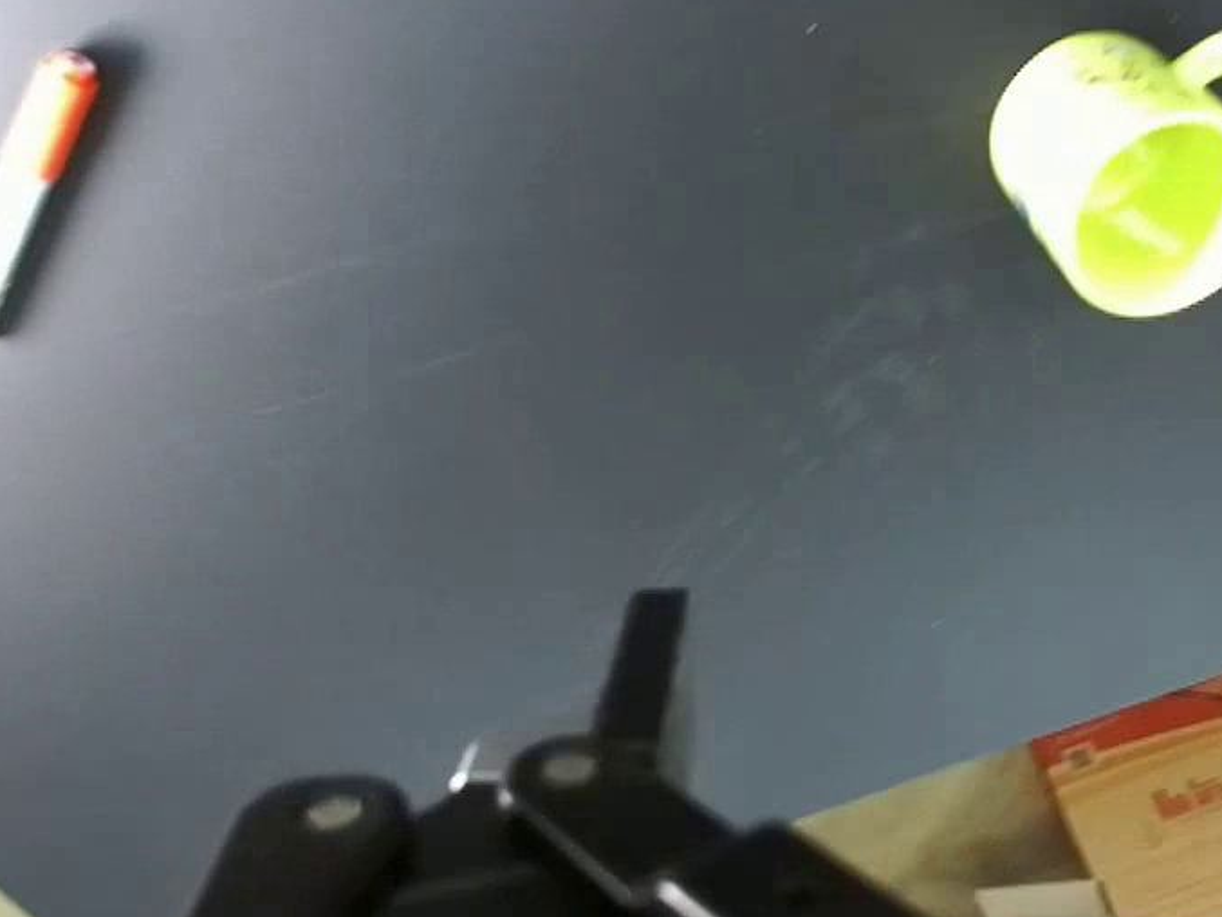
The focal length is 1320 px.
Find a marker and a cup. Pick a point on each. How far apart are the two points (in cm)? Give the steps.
Marker: pixel (51, 112), depth: about 48.9 cm
Cup: pixel (1166, 172), depth: about 55.6 cm
Offset in the image plane: about 43.0 cm
Depth offset = 55.6 - 48.9 = 6.7 cm
Straight-line distance = sqrt(offset in the image plane^2 + depth offset^2) = sqrt(43.0^2 + 6.7^2) = 43.5 cm
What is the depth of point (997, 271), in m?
0.62
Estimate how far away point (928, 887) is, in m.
2.14
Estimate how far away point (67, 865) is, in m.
0.74
